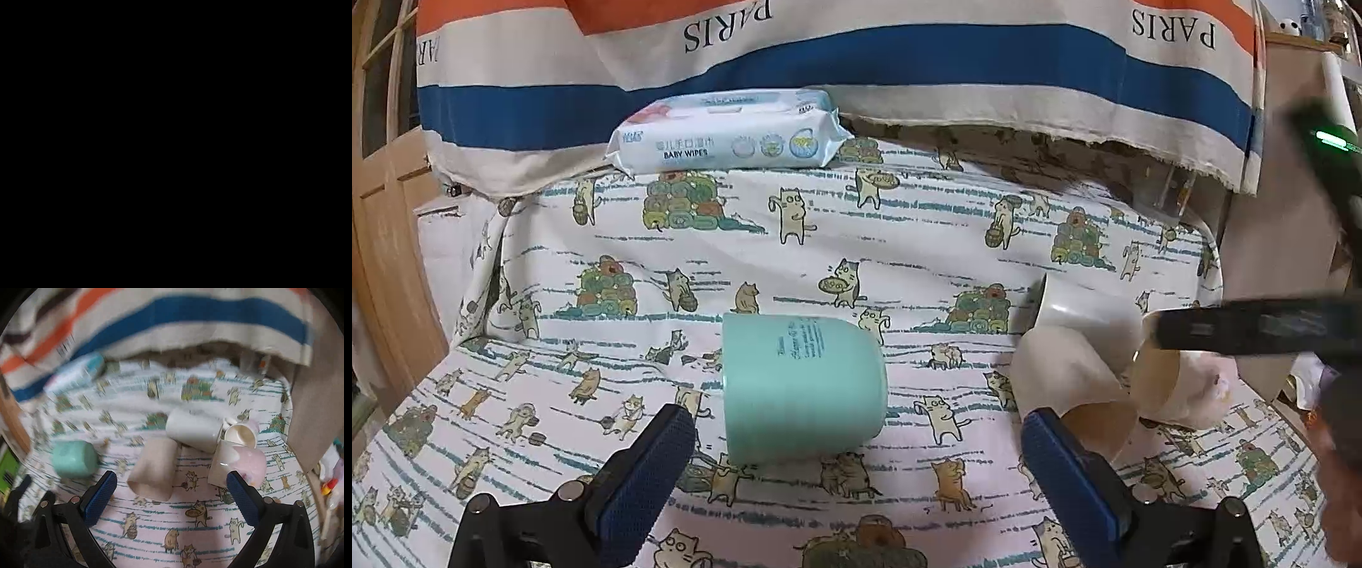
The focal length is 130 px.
**Question:** delta depth the white cup at (193, 430) vs the beige squarish cup at (154, 474)?
**Answer:** About 75mm further away.

**Question:** delta depth the spot at (248, 382) vs the spot at (142, 504)?
**Answer:** About 58mm further away.

**Question:** delta depth the small cream cup at (241, 435) vs the spot at (124, 531)?
**Answer:** About 88mm further away.

**Question:** delta depth the spot at (72, 494) vs the spot at (253, 461)?
**Answer:** About 40mm further away.

**Question:** Where along the depth axis is the spot at (114, 506), counting from the camera?
**Answer:** That's 210mm.

